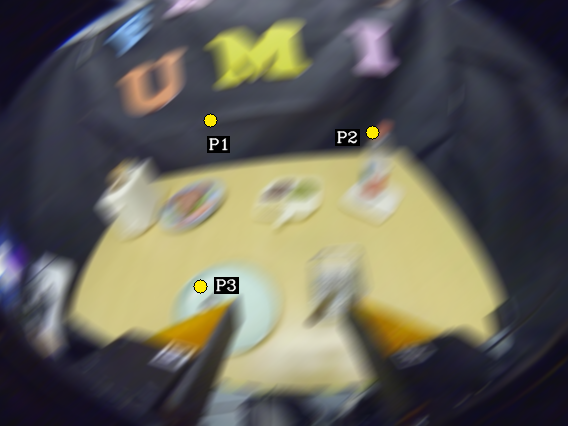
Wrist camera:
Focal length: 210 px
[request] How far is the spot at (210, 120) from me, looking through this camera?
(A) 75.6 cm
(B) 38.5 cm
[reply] (A) 75.6 cm
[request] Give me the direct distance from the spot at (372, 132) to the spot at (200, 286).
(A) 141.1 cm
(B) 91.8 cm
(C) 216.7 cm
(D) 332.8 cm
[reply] (B) 91.8 cm
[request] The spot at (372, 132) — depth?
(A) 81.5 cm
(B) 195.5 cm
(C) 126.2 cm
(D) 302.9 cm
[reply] (A) 81.5 cm
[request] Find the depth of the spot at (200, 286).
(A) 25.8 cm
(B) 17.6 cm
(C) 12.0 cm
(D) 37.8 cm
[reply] (D) 37.8 cm
